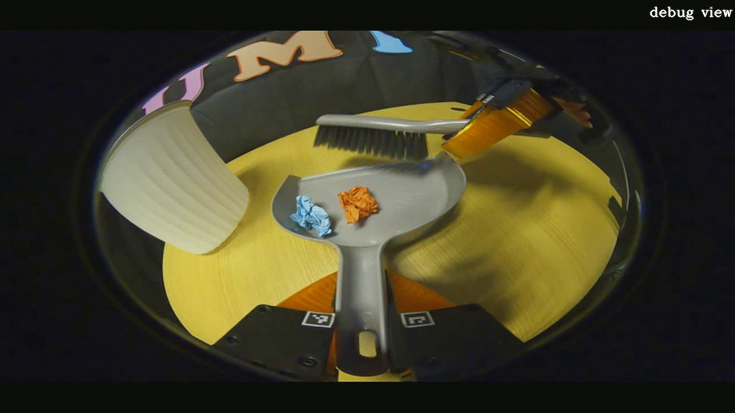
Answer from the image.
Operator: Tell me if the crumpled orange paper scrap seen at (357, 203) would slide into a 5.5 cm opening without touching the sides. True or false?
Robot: True.
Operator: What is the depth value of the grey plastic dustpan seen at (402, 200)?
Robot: Approximately 20.9 cm.
